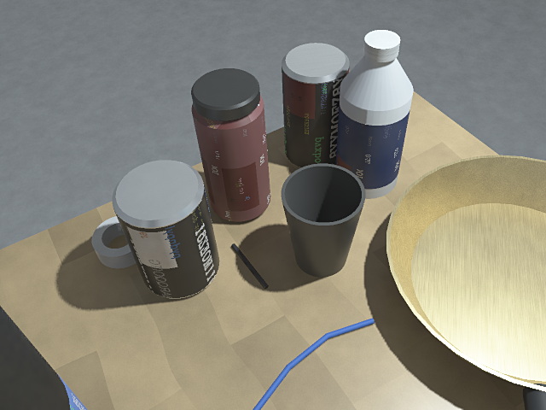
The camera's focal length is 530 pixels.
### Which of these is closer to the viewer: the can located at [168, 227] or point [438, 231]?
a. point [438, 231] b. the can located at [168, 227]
b

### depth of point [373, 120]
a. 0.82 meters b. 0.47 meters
b

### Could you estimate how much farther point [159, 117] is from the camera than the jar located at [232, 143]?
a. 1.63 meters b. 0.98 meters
a

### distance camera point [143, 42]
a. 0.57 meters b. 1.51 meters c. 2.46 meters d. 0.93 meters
c

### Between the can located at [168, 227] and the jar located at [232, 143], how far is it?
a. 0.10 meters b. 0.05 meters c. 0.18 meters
a

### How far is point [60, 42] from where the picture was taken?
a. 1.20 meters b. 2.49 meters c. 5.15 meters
b

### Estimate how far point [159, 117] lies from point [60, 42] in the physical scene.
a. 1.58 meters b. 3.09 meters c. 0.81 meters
c

